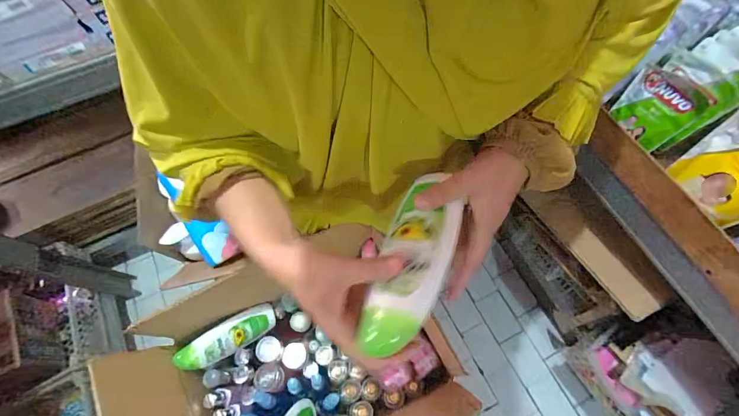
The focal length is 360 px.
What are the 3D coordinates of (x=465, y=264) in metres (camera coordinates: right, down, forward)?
(0.088, 0.051, 0.329)

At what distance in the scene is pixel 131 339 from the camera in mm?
1178

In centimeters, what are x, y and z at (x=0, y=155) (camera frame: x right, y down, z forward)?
(-114.8, -16.3, 111.6)

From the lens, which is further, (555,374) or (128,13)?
(555,374)

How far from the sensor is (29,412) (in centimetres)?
99.1

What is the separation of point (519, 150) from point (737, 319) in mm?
454

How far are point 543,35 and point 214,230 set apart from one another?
0.54 m

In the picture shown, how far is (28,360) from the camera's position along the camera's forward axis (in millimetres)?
970

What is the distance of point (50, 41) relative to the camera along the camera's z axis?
25.09 inches

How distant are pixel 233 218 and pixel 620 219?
23.71 inches

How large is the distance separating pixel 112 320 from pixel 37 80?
0.78 metres

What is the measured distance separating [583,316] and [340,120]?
89.8cm

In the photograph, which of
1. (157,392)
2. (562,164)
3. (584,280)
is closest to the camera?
(562,164)

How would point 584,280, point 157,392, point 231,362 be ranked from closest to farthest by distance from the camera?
1. point 231,362
2. point 584,280
3. point 157,392

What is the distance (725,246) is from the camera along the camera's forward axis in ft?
1.52

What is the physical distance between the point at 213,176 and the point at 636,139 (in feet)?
1.92

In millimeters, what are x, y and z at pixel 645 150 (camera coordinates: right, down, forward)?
(405, -85, 528)

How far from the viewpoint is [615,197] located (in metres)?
0.59

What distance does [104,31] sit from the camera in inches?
26.40

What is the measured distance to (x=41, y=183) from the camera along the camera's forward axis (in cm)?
111.0

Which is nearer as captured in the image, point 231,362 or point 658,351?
point 231,362

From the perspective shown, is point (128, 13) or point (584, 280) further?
point (584, 280)

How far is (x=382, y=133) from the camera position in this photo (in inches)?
11.70
